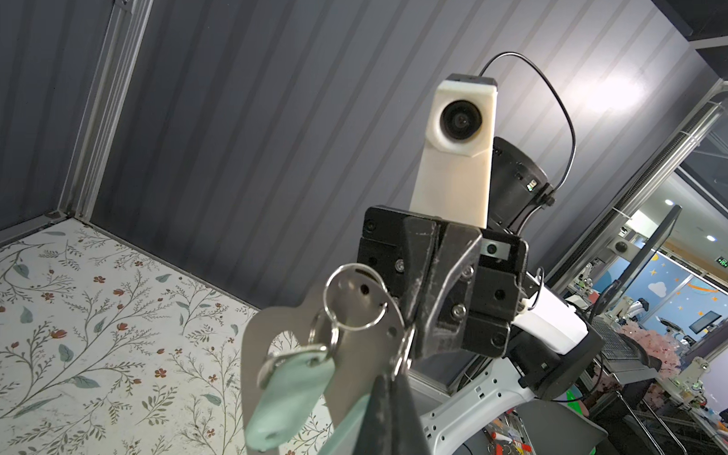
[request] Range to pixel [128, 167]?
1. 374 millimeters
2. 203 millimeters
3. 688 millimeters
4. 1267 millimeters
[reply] 3
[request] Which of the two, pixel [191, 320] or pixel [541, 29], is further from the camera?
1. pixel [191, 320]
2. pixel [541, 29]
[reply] 1
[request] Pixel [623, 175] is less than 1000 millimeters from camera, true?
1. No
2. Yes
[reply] 2
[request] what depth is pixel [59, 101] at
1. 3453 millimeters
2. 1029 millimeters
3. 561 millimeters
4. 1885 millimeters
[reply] 3
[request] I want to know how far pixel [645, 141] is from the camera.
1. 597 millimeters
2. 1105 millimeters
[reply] 1
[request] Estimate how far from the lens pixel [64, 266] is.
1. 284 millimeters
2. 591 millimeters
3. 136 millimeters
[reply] 2
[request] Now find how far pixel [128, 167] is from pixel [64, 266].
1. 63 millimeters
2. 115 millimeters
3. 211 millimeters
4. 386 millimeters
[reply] 3
